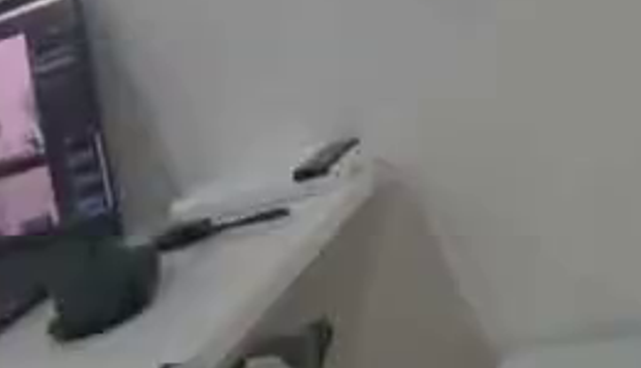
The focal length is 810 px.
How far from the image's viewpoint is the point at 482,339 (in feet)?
2.49

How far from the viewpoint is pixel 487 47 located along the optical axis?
0.67 metres

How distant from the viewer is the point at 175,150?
83.4cm

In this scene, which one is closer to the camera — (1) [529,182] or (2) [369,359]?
(1) [529,182]

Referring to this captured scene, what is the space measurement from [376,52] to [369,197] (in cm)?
13.7

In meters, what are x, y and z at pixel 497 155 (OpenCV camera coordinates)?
(0.156, -0.025, 0.696)

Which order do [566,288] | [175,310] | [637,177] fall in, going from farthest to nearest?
1. [566,288]
2. [637,177]
3. [175,310]

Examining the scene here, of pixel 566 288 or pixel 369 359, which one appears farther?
pixel 369 359

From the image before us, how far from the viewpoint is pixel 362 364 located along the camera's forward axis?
825 mm

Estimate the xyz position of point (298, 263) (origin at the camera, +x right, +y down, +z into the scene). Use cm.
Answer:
(-1.3, 5.4, 57.2)

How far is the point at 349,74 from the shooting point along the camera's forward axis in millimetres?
730

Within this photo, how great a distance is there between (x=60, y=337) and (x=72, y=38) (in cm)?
34.1

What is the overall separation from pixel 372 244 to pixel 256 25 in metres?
0.23

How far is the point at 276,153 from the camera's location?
0.78 meters

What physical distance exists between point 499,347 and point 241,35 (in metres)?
0.38

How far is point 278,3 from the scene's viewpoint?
2.420ft

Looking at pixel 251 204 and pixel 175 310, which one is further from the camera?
pixel 251 204

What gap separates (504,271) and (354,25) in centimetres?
25.9

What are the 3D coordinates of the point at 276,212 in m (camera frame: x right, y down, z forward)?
(-0.032, 0.022, 0.659)

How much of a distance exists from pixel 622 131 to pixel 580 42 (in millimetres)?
82

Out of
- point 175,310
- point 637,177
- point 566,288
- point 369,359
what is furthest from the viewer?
point 369,359

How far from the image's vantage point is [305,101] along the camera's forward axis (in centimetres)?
75.7

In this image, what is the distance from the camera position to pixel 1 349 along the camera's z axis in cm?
61.0
